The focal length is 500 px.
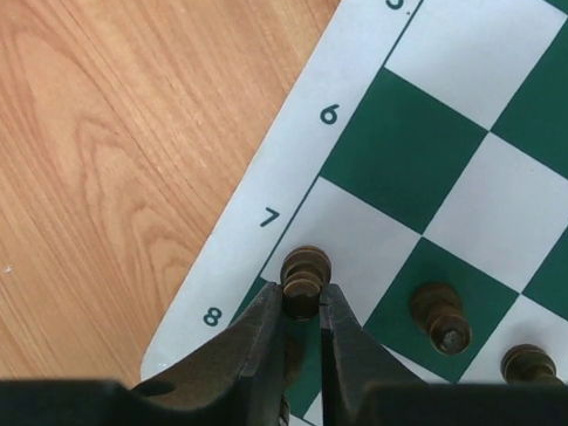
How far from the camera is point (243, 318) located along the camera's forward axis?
4.35 inches

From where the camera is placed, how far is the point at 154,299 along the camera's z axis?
16.7 cm

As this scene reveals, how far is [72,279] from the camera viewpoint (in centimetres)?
16.8

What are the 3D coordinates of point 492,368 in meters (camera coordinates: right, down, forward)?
(0.068, 0.051, 0.158)

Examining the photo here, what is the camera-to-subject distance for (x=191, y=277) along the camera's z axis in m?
0.163

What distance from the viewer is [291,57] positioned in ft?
0.491

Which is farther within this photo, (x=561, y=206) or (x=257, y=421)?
(x=561, y=206)

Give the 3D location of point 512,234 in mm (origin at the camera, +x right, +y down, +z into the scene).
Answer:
(71, 7, 150)

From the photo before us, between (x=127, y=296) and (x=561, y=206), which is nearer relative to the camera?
(x=561, y=206)

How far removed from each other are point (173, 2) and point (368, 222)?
0.283 feet

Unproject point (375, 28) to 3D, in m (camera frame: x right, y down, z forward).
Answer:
(0.026, -0.053, 0.144)

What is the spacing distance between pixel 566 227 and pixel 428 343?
0.056m

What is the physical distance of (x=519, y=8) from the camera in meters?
0.139

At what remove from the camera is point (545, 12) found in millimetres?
139

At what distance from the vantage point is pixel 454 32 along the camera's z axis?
0.142 m

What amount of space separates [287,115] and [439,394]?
0.126 m

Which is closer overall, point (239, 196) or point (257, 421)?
point (257, 421)

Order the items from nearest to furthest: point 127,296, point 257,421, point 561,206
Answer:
1. point 257,421
2. point 561,206
3. point 127,296

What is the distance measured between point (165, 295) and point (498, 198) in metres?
0.109

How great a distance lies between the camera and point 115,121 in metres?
0.158

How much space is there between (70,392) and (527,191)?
0.145 meters

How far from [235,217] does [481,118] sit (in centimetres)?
8.0

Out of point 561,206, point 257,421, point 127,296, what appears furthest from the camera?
point 127,296
